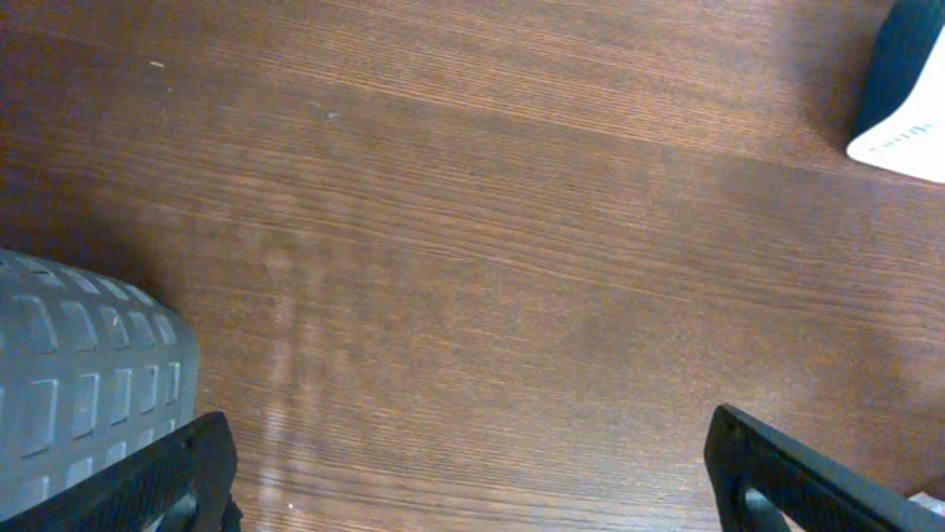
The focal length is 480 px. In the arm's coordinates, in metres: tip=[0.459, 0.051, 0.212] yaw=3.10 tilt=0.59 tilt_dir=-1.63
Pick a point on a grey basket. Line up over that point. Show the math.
Grey basket: at (96, 346)
Spot straight below the gripper: (466, 365)
Offset right in the picture ≈ -0.161 m
Offset up in the picture ≈ 0.012 m
Picture right, in the arm's axes = (cos(yaw), sin(yaw)) = (cos(3.10), sin(3.10)) = (-0.999, 0.042)
Picture up, in the arm's axes = (-sin(yaw), cos(yaw)) = (-0.042, -0.999)
Move = offset right × picture right + offset up × picture up = -0.161 × (-0.999, 0.042) + 0.012 × (-0.042, -0.999) = (0.160, -0.019) m
Target = tip + move = (0.459, 0.051) + (0.160, -0.019) = (0.619, 0.032) m
Length of the move = √(0.160² + (-0.019)²) = 0.161 m
Already lined up (within 0.02 m)? 0.161 ≥ 0.02, so no
